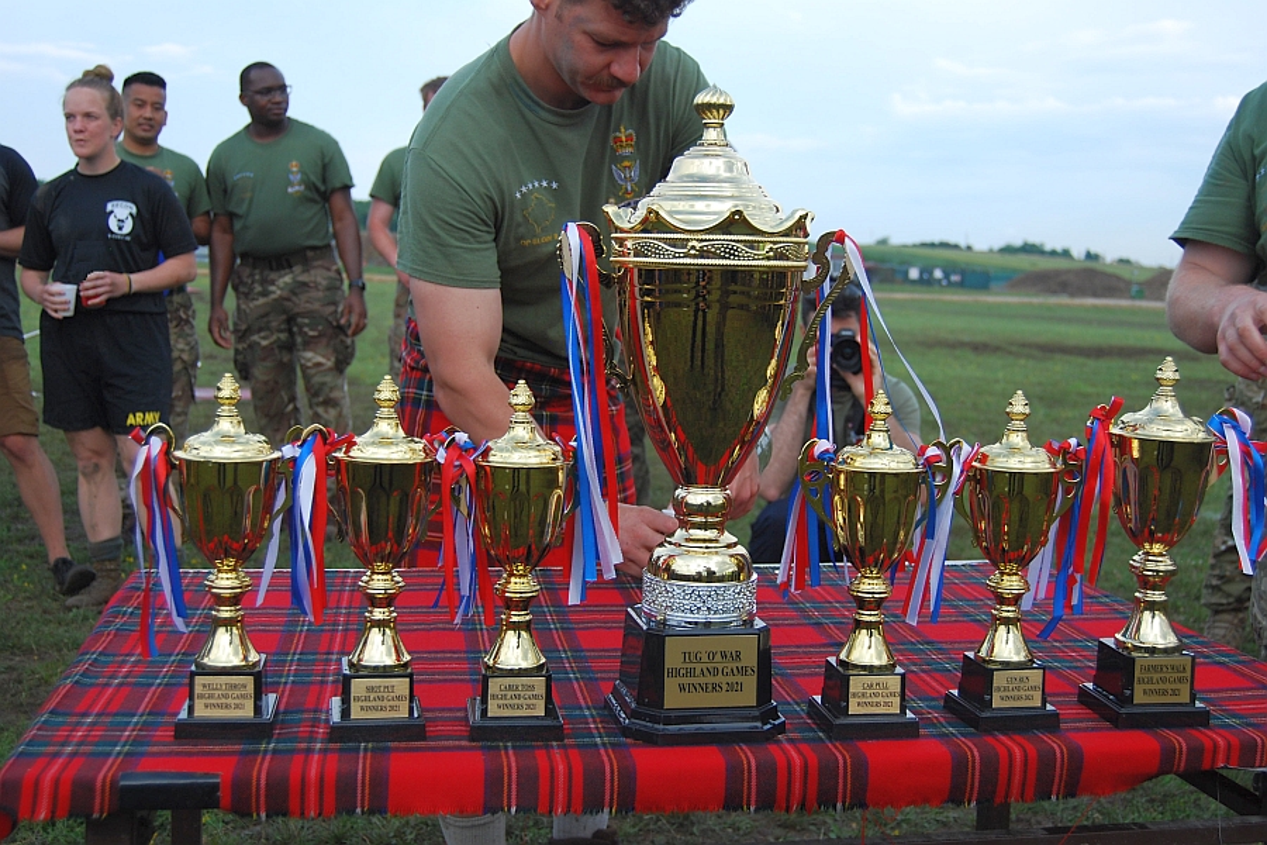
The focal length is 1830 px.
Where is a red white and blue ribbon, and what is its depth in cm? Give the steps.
Location: (589, 420)
Opposite edges: (572, 223), (583, 597)
Size in the image = sqrt((583 - 572)^2 + (597 - 223)^2) = 374 px
True size: about 37.5 cm
Distance = focal length * true size / size in the image = 1830 * 37.5 / 374 = 183.5 cm
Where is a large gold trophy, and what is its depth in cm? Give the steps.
Location: (704, 426)
Opposite edges: (693, 741), (715, 93)
Size in the image = sqrt((715 - 693)^2 + (741 - 93)^2) = 648 px
True size: about 61.8 cm
Distance = focal length * true size / size in the image = 1830 * 61.8 / 648 = 174.5 cm
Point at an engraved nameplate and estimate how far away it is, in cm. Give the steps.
Location: (710, 672)
Opposite edges: (665, 675), (755, 668)
Size in the image = sqrt((755 - 665)^2 + (675 - 668)^2) = 90 px
True size: about 8.5 cm
Distance = focal length * true size / size in the image = 1830 * 8.5 / 90 = 172.8 cm
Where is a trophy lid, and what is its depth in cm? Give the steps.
Location: (708, 186)
Opposite edges: (604, 206), (807, 211)
Size in the image = sqrt((807 - 604)^2 + (211 - 206)^2) = 203 px
True size: about 19.4 cm
Distance = focal length * true size / size in the image = 1830 * 19.4 / 203 = 174.9 cm
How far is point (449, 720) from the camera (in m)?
1.729
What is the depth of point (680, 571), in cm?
175.4
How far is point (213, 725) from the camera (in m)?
1.667
